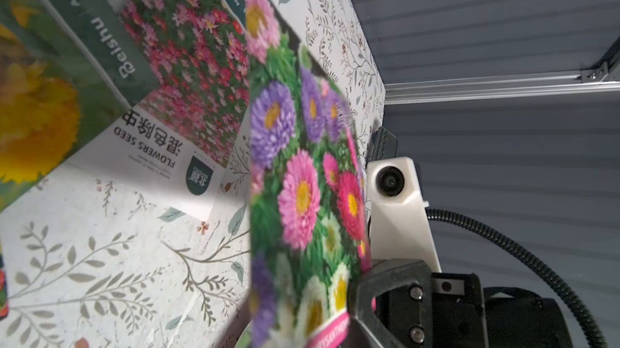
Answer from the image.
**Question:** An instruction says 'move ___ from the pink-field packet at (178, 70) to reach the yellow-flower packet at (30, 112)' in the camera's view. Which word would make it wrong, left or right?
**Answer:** right

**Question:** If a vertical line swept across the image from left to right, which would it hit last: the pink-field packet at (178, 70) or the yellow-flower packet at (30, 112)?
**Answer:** the pink-field packet

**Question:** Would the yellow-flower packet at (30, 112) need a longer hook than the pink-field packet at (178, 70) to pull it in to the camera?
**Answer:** no

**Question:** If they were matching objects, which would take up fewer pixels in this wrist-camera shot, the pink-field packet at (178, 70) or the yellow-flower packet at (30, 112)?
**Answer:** the pink-field packet

